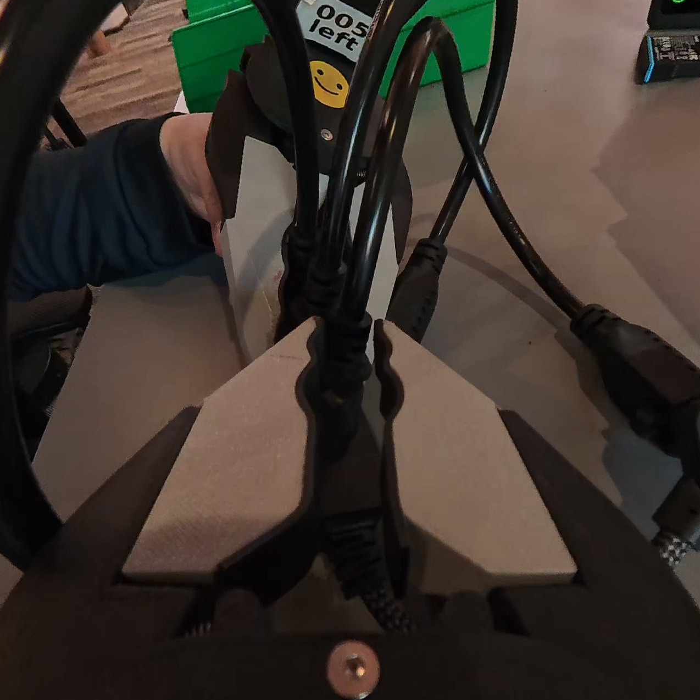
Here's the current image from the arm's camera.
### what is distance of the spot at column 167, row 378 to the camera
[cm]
About 26 centimeters.

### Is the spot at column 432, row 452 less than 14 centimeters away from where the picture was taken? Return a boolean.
True

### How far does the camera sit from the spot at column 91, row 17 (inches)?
About 2 inches.

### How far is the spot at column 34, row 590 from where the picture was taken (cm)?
About 6 centimeters.

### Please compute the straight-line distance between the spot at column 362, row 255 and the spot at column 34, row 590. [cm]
About 11 centimeters.

